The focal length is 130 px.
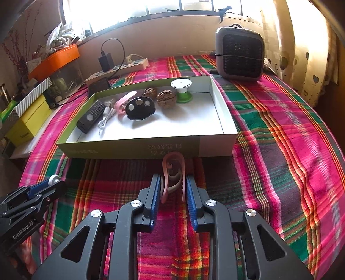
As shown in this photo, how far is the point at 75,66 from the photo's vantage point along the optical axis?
425 millimetres

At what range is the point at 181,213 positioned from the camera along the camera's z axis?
109mm

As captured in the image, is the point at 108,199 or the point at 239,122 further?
the point at 239,122

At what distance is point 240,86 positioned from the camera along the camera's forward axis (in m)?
0.24

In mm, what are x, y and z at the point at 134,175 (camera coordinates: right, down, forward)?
(-42, 34, 142)

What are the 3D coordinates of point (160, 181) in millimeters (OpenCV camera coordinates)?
(-10, 31, 109)

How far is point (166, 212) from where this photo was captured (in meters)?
0.11

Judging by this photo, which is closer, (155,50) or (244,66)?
(244,66)

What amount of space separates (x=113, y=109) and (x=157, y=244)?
22.3 cm

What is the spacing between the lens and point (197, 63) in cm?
37.3

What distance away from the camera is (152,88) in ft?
0.71

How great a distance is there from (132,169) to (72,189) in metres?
0.10

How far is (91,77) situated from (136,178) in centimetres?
48.6

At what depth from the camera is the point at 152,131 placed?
0.591 feet

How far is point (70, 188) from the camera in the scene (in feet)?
0.45

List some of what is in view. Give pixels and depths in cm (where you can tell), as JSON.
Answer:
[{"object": "white cable", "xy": [105, 120]}, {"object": "green box", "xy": [107, 148], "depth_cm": 13.9}, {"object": "small heater", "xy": [239, 58], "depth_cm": 21.3}, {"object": "pink clip", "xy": [164, 173], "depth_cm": 11.8}, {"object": "black oval case", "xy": [140, 107], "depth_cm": 19.6}, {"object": "black remote", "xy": [90, 116], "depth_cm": 19.9}]

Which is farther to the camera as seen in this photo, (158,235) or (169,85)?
(169,85)

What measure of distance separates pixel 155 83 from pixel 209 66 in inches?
9.24
